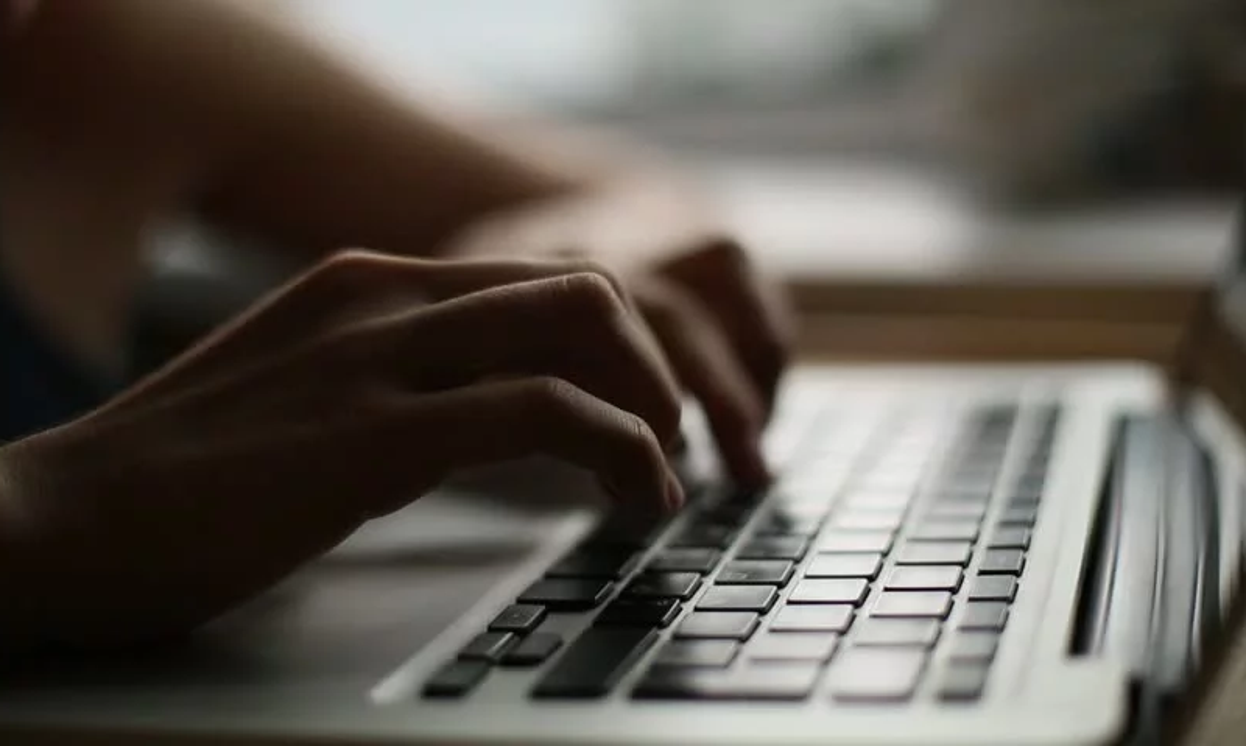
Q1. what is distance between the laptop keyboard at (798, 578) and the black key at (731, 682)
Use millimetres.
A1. It comes to 74 mm.

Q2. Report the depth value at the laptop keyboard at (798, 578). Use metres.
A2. 0.559 m.

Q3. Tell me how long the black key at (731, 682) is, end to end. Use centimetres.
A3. Roughly 3.3 cm at its longest.

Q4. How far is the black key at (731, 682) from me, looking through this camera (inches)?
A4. 19.2 in, roughly.

